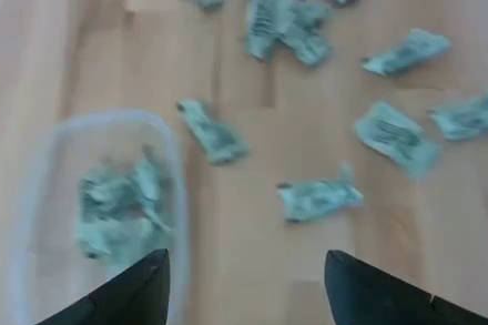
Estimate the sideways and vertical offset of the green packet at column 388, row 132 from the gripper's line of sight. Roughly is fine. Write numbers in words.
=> Right by one hundred eight millimetres, up by seventeen millimetres
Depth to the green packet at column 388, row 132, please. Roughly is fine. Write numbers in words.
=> Two hundred forty-six millimetres
